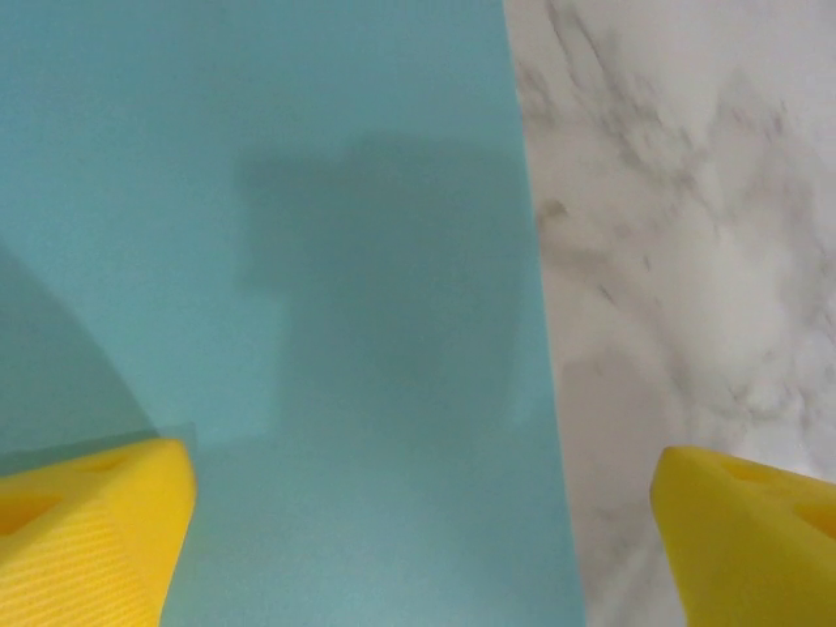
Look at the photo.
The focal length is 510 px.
What's the spacing between the jaw tips and the teal sheet at (288, 261), in millimeters? 49
